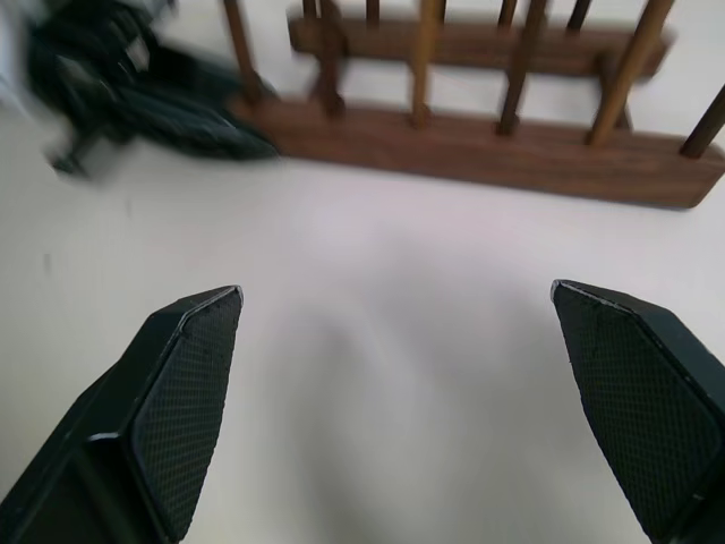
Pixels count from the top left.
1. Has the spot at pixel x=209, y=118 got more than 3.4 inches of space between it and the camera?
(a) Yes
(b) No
(a)
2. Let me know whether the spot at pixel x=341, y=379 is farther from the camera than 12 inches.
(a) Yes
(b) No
(b)
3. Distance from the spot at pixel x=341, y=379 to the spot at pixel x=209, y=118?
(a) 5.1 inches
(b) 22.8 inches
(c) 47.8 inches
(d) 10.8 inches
(a)
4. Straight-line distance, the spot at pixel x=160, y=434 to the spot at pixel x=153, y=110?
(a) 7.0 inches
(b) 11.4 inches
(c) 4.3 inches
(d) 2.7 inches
(a)
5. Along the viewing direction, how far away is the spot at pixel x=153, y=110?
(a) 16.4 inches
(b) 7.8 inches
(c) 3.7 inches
(b)
